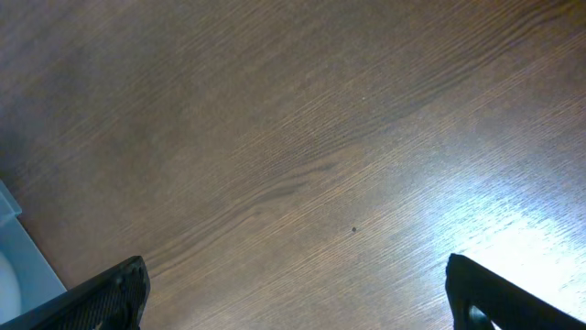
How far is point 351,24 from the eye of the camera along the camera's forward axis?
0.313 m

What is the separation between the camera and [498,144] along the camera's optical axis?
0.307 metres

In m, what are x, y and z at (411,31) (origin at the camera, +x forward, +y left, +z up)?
(0.309, -0.127, 0.138)

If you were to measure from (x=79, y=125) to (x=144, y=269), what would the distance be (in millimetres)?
327

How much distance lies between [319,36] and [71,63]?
28.6 cm

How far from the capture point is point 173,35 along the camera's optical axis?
0.330m

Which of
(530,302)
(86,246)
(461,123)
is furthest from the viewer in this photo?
(86,246)

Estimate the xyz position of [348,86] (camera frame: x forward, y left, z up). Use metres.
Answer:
(0.317, -0.062, 0.083)

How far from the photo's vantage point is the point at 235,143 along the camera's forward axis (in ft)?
1.083

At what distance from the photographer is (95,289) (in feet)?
0.239

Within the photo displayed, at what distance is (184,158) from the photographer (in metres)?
0.336

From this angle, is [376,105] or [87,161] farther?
[87,161]

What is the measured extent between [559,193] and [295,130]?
0.282m

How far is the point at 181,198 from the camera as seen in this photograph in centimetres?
33.9

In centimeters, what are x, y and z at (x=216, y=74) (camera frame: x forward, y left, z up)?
(32.8, 8.1, 9.9)

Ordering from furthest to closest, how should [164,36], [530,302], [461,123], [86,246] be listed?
[86,246], [164,36], [461,123], [530,302]

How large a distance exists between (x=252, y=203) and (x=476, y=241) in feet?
0.803

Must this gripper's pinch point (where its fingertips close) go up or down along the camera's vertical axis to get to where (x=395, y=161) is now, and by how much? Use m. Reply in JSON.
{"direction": "up", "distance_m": 0.037}

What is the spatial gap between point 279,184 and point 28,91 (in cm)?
31.7

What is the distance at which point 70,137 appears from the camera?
346 millimetres

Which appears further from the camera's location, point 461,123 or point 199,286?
point 199,286

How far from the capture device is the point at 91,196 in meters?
0.348

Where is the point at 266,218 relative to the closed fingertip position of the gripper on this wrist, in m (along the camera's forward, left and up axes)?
(0.237, 0.026, -0.026)

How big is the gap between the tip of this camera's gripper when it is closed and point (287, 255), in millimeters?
247

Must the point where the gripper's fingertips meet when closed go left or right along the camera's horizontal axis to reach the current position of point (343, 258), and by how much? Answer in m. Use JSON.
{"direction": "right", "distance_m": 0.059}

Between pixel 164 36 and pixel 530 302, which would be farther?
pixel 164 36

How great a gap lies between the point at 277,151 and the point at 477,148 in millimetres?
210
